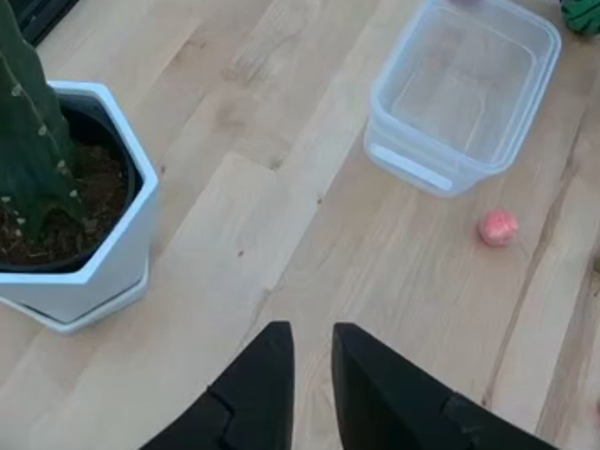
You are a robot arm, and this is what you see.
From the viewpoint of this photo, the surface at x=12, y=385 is 0.379 metres away.
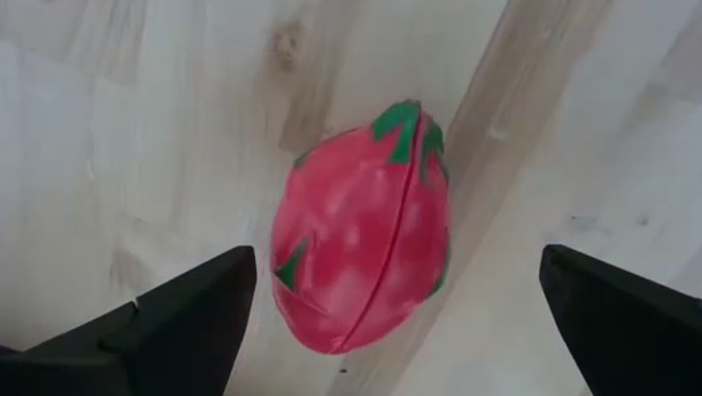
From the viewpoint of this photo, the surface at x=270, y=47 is 0.123 metres away.
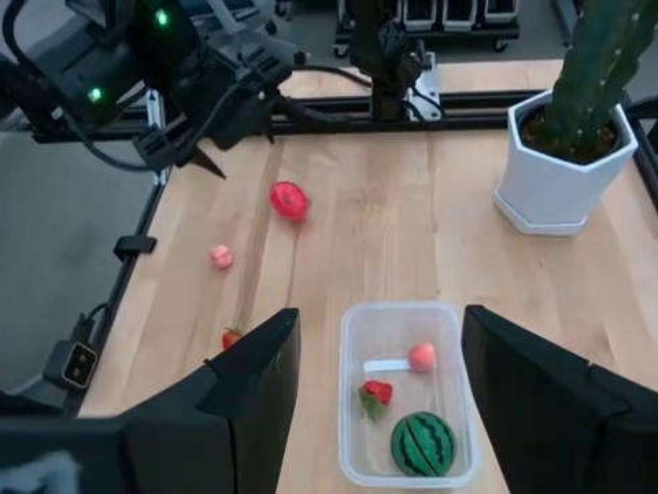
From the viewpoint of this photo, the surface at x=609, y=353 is 0.486 metres away.
